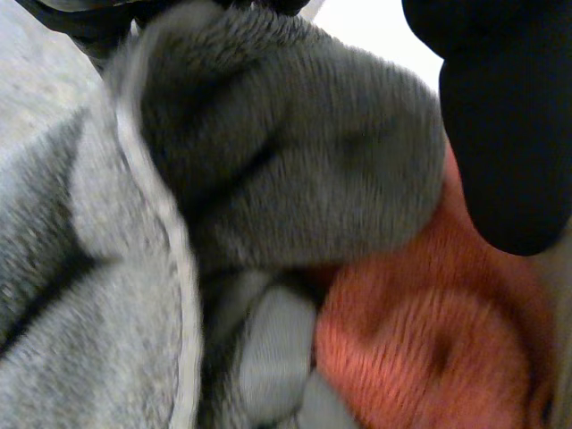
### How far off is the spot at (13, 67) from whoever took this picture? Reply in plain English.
Roughly 38.5 centimetres.

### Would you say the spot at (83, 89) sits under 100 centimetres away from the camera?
yep

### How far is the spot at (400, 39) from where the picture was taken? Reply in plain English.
The depth is 35.1 centimetres.

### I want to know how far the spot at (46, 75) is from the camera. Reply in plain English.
Estimated at 39.9 centimetres.

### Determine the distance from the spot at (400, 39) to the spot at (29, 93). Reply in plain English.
Looks like 41.1 centimetres.

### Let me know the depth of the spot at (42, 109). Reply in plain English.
Maybe 40.2 centimetres.

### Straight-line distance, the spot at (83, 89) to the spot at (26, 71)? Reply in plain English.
roughly 5.6 centimetres

